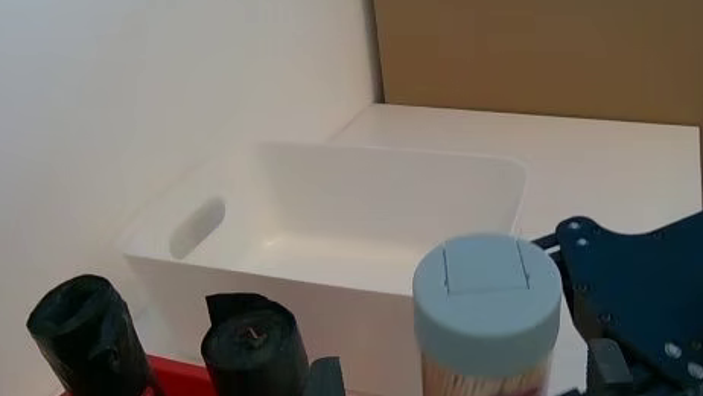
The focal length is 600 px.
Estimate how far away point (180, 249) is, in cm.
52.7
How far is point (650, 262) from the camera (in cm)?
23.7
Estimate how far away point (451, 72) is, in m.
0.91
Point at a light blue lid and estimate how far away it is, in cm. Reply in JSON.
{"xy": [487, 287], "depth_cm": 19.7}
